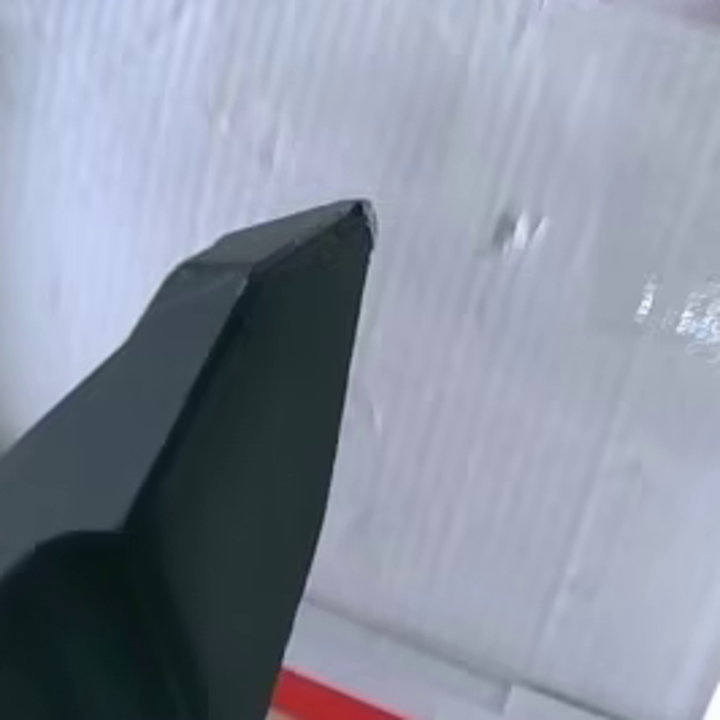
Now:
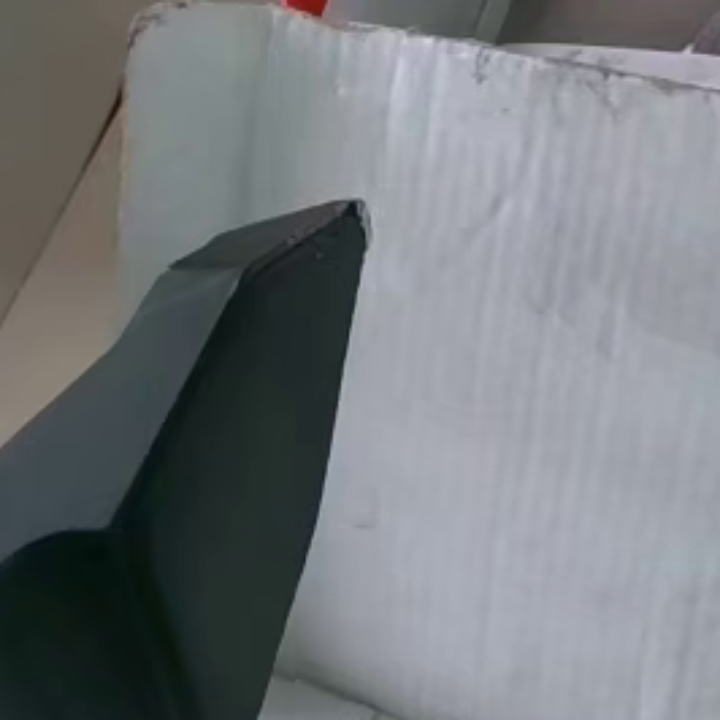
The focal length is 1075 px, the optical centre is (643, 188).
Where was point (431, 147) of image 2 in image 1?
out of view
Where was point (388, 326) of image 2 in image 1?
[73, 118]
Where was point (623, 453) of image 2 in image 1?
hidden
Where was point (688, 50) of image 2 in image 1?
out of view
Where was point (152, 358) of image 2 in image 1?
on the gripper
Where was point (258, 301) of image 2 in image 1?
on the gripper
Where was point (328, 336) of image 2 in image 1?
on the gripper
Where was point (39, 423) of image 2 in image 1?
on the gripper
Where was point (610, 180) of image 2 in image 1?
out of view
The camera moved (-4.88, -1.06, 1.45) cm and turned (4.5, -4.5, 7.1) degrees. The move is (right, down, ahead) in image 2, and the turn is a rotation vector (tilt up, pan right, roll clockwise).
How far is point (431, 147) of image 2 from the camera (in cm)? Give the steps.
Same point in image 1: out of view, so can't triangulate
Estimated depth ≈ 20.3 cm
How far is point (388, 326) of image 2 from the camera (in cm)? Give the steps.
Same point in image 1: (73, 118)
Lens distortion: too large to triangulate
Estimated depth ≈ 21.1 cm
